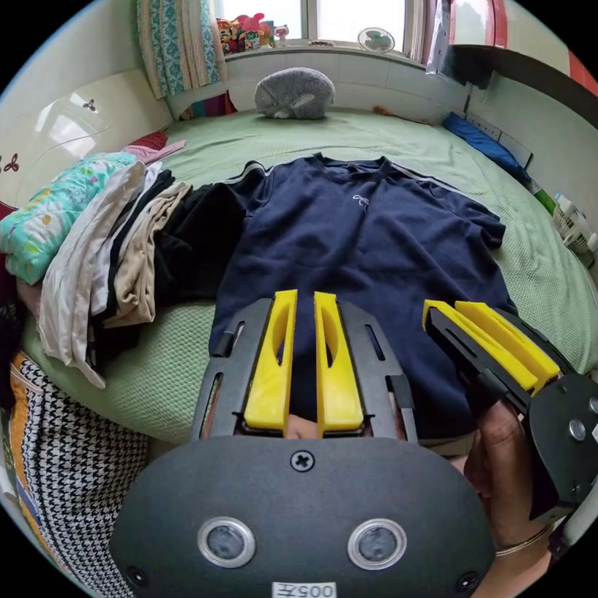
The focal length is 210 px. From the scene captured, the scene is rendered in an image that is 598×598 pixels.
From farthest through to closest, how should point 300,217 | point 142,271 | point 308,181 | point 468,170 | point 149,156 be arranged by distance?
1. point 149,156
2. point 468,170
3. point 308,181
4. point 300,217
5. point 142,271

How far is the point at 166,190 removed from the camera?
1.308 ft

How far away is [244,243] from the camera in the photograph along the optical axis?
0.363 meters

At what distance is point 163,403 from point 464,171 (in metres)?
1.261

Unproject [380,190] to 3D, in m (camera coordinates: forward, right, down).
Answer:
(0.483, 0.215, -0.292)

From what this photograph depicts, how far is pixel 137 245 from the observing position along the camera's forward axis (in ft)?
0.981

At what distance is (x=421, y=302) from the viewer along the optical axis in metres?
0.321

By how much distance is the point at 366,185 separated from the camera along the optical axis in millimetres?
489

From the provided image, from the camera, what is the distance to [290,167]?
513 mm

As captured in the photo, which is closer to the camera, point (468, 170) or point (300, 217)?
point (300, 217)

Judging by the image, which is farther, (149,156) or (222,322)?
(149,156)

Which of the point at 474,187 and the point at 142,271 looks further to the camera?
the point at 474,187

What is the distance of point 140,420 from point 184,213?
17.21 inches

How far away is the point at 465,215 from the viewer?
1.282ft

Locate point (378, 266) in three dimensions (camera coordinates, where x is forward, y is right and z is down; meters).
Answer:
(0.366, 0.149, -0.063)

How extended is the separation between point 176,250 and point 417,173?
68.6 cm

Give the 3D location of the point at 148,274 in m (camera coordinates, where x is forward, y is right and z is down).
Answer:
(0.310, -0.269, -0.045)

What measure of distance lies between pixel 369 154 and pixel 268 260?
0.676m

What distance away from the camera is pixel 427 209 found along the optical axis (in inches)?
17.12

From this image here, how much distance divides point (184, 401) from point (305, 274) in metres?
0.297

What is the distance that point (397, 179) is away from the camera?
0.508 m

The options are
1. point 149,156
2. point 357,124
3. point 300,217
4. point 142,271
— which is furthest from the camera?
point 357,124

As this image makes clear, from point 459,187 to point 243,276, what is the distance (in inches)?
30.11
